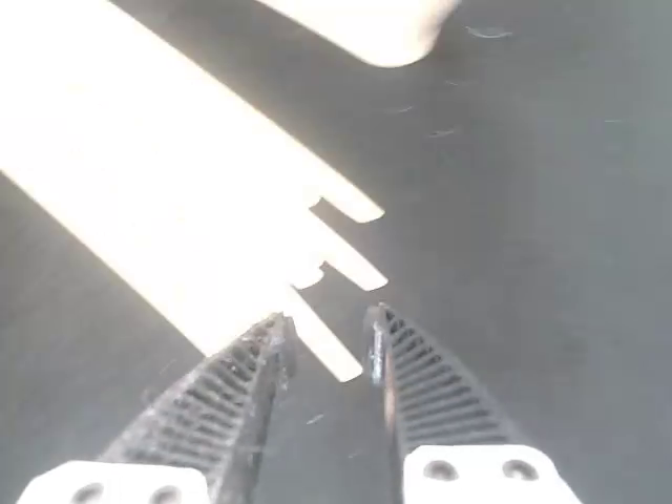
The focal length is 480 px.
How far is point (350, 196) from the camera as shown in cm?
21.3

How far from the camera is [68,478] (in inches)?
2.86

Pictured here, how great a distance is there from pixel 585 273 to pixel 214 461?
8.75 inches

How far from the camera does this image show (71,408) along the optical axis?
0.178 m

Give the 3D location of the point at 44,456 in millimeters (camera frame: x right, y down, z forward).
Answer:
(-105, 77, 175)

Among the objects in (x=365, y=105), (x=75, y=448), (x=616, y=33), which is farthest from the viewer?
(x=616, y=33)

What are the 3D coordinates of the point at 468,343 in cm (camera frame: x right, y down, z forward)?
(6.5, 4.6, 22.2)

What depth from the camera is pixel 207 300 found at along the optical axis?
193 millimetres

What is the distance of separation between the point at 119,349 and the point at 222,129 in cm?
9.7

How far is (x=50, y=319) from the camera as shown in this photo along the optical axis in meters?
0.178

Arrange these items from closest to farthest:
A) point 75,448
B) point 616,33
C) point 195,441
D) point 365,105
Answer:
point 195,441, point 75,448, point 365,105, point 616,33

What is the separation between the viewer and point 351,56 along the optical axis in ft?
0.718

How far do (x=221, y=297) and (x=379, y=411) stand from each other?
0.277 feet

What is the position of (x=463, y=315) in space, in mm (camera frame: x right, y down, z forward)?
(62, 33, 223)

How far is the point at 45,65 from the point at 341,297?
0.491ft

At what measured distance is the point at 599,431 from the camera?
0.782 feet

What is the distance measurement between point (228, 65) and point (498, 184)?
138 mm

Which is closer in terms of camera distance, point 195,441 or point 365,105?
point 195,441

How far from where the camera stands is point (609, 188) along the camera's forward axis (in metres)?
0.253

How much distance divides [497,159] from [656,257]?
0.108 meters

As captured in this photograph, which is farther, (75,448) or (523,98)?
(523,98)

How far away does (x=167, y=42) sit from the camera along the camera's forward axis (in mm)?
197
